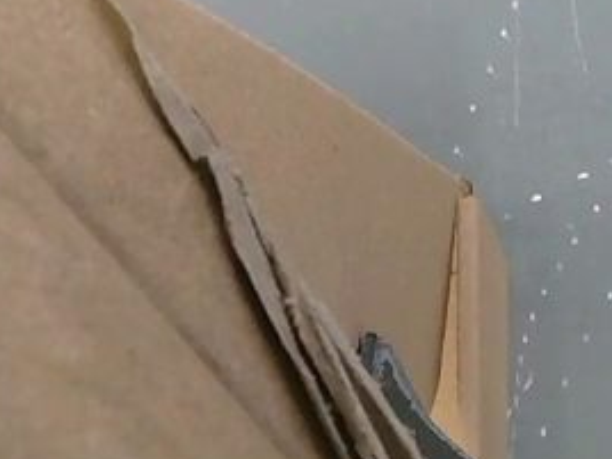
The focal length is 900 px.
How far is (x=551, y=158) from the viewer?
280 millimetres

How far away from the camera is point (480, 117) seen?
291 millimetres

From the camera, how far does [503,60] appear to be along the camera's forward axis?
0.29 metres

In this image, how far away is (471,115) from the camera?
293 millimetres

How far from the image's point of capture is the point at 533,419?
0.26 m

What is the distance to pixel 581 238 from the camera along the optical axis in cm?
27.1

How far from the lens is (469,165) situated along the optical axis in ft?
0.95

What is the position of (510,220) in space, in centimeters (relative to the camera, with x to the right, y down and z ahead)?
(6.5, -0.3, 28.0)

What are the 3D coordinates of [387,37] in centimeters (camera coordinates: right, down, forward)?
(2.8, -6.6, 31.0)

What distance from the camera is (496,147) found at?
0.942 feet

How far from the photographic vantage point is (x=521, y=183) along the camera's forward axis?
11.08 inches
